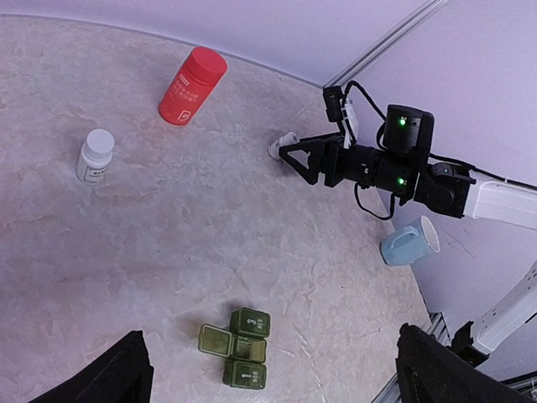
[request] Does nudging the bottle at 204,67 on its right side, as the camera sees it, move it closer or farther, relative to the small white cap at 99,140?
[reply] Closer
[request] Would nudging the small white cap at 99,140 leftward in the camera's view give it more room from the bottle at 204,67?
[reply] Yes
